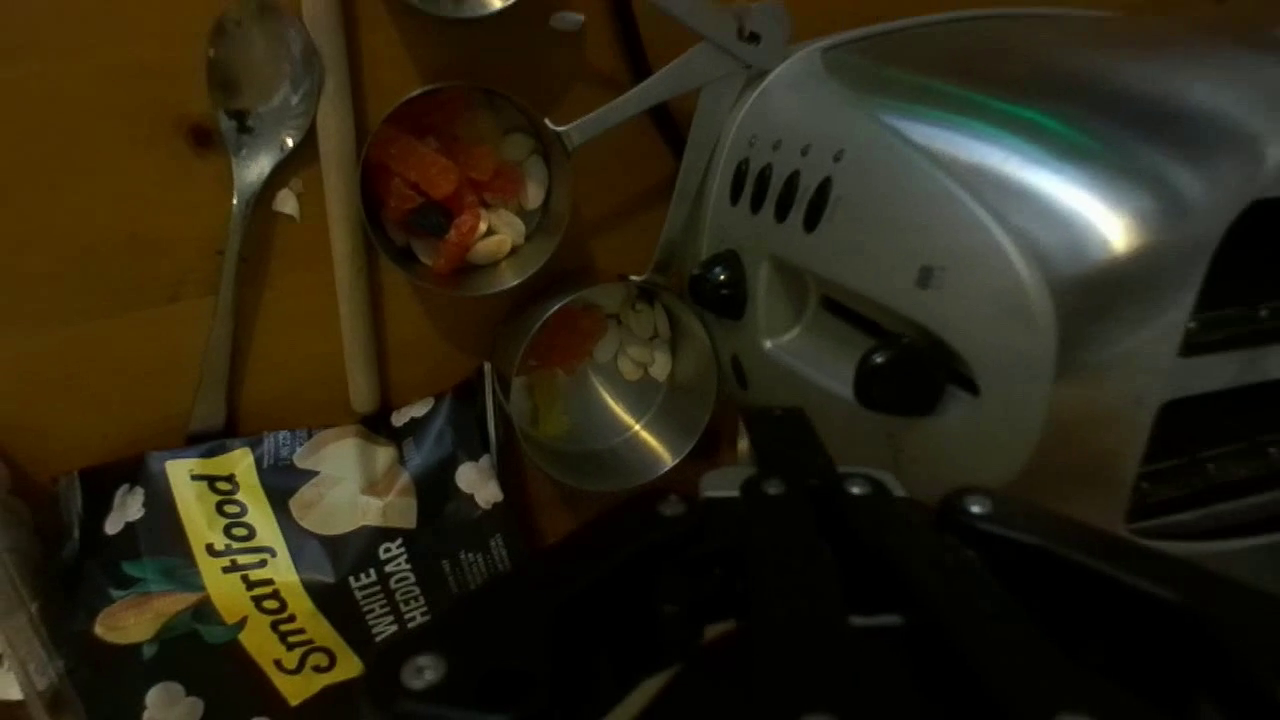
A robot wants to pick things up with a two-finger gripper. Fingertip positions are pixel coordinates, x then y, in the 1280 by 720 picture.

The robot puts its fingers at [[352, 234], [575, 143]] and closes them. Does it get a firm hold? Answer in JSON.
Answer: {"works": true}

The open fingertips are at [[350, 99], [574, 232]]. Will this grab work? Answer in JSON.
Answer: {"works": true}

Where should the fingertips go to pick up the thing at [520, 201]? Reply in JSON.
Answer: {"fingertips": [[357, 249], [570, 118]]}

